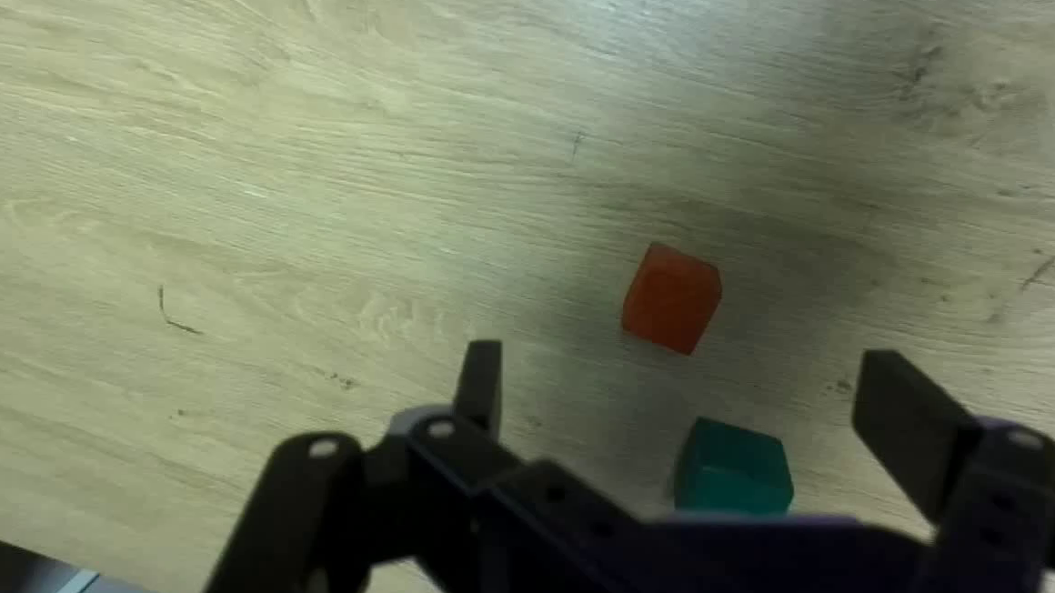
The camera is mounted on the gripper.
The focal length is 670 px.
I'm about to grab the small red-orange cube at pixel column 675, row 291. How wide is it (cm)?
around 4.3 cm

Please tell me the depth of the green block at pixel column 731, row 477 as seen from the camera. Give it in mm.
around 357 mm

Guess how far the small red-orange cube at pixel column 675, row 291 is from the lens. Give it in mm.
around 338 mm

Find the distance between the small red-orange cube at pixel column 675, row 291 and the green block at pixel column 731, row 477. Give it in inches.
around 4.2 in

